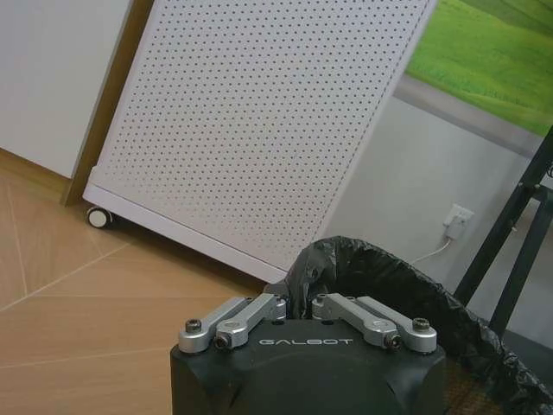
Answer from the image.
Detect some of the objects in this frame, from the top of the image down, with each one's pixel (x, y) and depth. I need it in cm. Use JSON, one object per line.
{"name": "green grass picture", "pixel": [496, 56], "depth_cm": 119.1}
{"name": "white pegboard on wheels", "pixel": [238, 130], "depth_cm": 76.0}
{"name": "black metal stand", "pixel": [530, 187], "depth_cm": 110.4}
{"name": "white power plug", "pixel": [457, 220], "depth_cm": 126.7}

